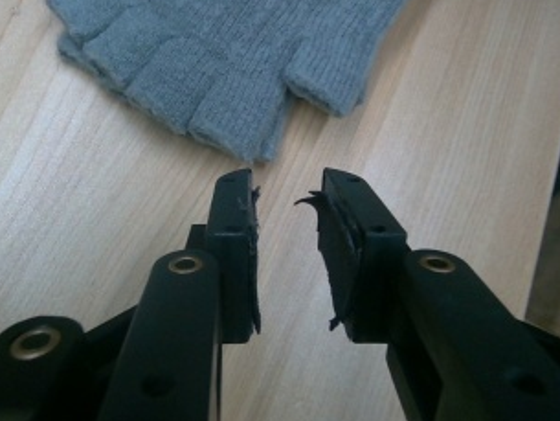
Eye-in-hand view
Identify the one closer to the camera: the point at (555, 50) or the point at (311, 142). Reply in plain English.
Going with the point at (311, 142).
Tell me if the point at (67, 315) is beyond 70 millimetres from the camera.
Yes.
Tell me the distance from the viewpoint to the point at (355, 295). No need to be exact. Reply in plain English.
Roughly 82 millimetres.
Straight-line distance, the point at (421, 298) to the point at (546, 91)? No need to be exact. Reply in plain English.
Close to 181 millimetres.
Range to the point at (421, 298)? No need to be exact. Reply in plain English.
About 67 millimetres.
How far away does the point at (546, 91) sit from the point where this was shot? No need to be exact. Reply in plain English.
Estimated at 196 millimetres.
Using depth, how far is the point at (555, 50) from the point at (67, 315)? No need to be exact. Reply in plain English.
Somewhere around 249 millimetres.
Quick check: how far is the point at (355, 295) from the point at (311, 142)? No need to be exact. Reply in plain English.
That's roughly 92 millimetres.
